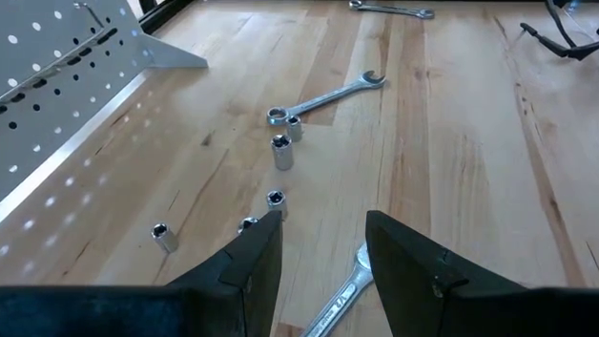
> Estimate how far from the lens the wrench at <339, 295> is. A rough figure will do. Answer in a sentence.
The camera is separated from the wrench at <339, 295> by 0.19m.
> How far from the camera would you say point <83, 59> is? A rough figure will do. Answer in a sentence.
The range from the camera to point <83, 59> is 0.31m.
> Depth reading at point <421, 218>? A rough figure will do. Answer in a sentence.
Measured from the camera, point <421, 218> is 0.22m away.
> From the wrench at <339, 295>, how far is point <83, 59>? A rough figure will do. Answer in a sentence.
A string stretched from the wrench at <339, 295> to point <83, 59> would measure 0.33m.
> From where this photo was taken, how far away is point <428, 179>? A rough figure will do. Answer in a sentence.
From the look of it, point <428, 179> is 0.24m from the camera.
